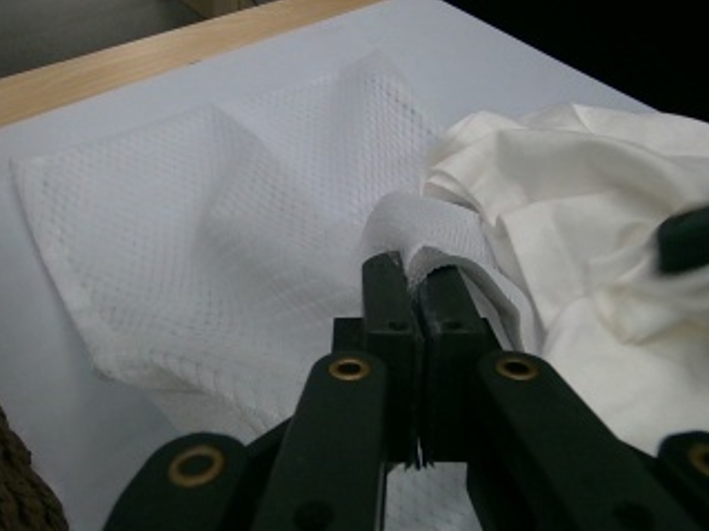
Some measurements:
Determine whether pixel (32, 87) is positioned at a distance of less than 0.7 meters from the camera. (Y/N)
Y.
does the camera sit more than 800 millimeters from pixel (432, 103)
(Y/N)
N.
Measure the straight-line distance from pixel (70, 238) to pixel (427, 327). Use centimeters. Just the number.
24.3
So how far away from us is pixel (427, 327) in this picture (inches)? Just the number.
3.3
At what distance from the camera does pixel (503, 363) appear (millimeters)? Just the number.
73
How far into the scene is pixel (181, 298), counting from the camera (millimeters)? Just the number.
242
